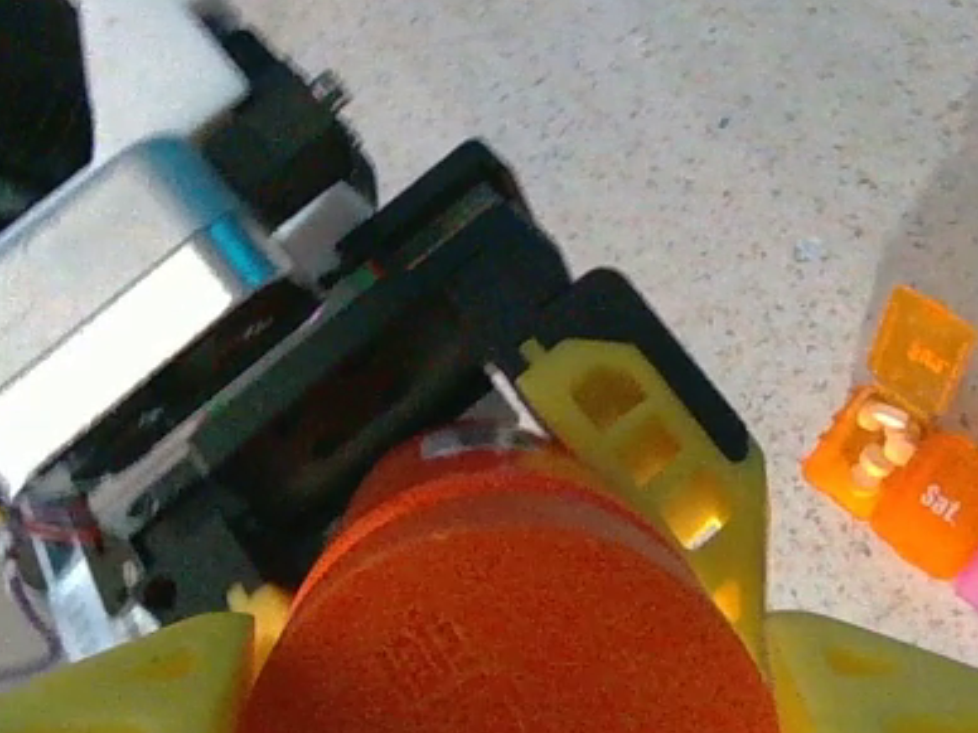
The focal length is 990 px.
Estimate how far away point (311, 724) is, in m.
0.078
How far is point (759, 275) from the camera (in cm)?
37.1
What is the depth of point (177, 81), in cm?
12.3
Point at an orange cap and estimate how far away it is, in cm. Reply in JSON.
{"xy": [502, 704], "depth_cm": 7.9}
